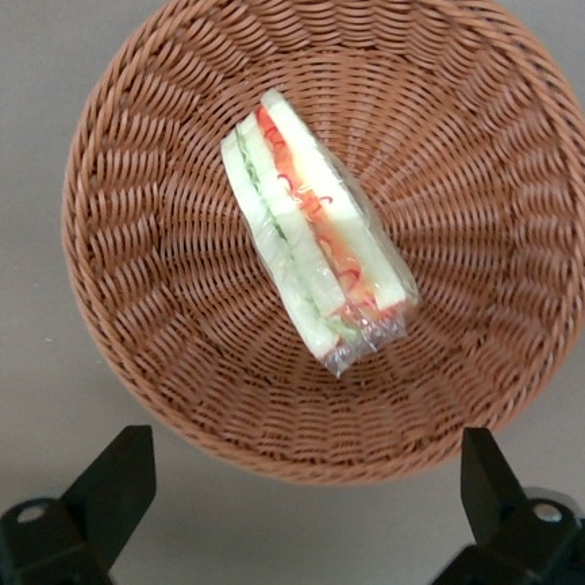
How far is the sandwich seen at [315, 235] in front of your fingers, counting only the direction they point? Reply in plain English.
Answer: It's 8.1 cm.
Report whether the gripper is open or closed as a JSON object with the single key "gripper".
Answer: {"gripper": "open"}
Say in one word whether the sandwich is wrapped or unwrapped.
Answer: Wrapped
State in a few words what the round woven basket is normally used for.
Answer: holding or carrying items
